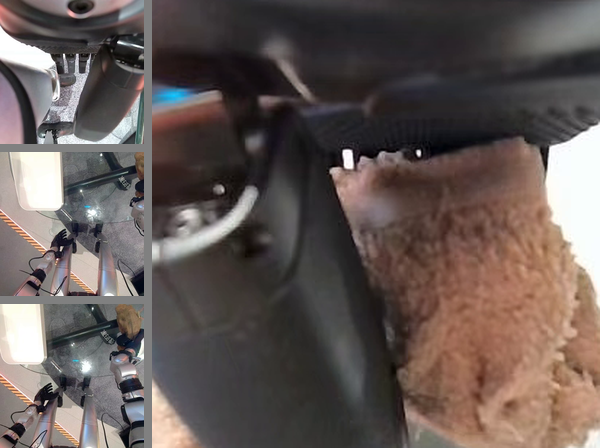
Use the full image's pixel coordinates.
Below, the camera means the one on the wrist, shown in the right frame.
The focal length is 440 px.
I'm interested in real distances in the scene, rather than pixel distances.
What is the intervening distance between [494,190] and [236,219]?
0.132ft

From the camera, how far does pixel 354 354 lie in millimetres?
70

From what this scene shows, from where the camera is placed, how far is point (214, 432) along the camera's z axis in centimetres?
7.1

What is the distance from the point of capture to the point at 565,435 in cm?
7.7

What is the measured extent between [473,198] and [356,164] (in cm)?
2.2

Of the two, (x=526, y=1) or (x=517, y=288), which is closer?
(x=526, y=1)

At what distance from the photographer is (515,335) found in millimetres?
69

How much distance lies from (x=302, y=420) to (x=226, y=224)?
0.117ft

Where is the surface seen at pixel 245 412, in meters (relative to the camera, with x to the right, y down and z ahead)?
(-0.021, 0.030, 0.069)

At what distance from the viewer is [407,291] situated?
0.074 metres

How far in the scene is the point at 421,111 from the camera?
0.064 metres

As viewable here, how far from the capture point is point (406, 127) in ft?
0.240

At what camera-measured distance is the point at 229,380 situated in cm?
6.6

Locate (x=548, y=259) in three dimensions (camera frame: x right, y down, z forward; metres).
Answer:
(0.028, 0.006, 0.069)

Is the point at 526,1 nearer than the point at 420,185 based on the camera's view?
Yes
